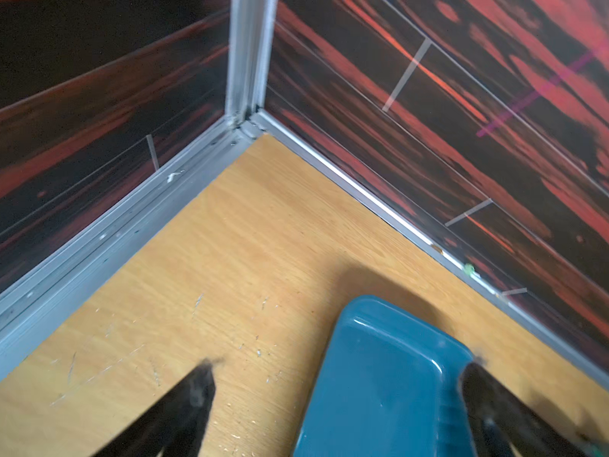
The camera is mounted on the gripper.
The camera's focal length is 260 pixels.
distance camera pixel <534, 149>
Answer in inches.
11.9 inches
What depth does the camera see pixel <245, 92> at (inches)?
18.9 inches
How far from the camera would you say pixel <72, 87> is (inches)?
10.6 inches
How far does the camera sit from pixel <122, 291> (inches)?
13.5 inches
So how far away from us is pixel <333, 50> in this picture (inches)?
14.8 inches
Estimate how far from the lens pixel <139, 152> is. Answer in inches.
15.6 inches
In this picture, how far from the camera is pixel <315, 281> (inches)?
16.5 inches
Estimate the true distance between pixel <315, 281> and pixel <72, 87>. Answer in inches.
13.8 inches
